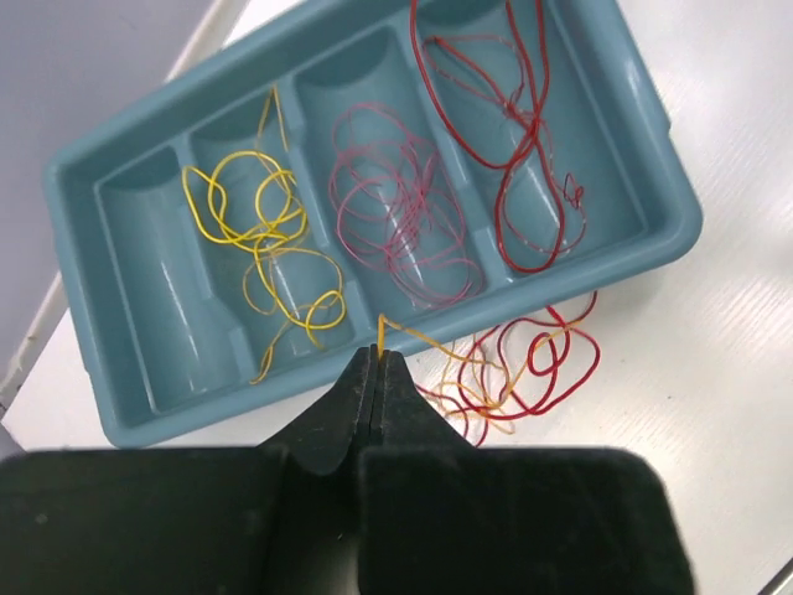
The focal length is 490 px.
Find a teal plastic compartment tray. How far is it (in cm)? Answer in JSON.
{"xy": [171, 337], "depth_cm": 49.7}
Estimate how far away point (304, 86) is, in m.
0.448
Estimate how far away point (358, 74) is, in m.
0.458
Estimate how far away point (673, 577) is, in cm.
3.0
